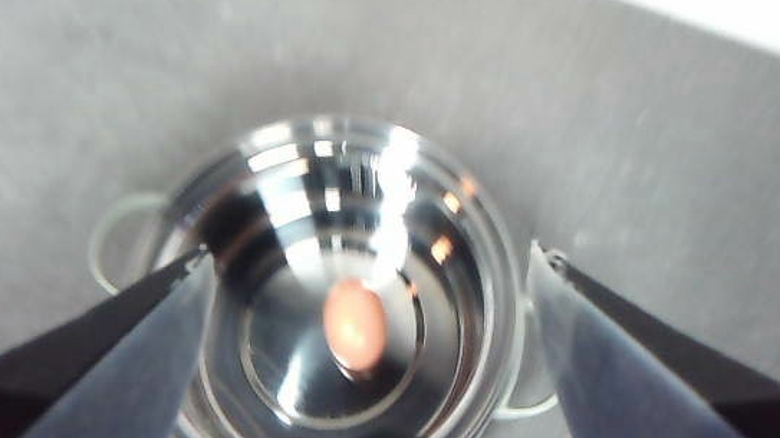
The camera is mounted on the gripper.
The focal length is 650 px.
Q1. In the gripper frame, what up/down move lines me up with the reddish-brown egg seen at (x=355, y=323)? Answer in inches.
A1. down: 8.0 inches

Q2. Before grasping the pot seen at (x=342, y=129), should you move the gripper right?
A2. no

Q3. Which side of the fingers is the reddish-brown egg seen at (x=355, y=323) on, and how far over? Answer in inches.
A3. left: 0.7 inches

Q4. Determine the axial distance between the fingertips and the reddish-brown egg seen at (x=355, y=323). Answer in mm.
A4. ~258 millimetres

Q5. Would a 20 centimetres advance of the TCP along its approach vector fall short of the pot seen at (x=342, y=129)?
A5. yes

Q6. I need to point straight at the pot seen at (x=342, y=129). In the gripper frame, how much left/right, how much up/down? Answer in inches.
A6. left: 1.0 inches, down: 3.1 inches

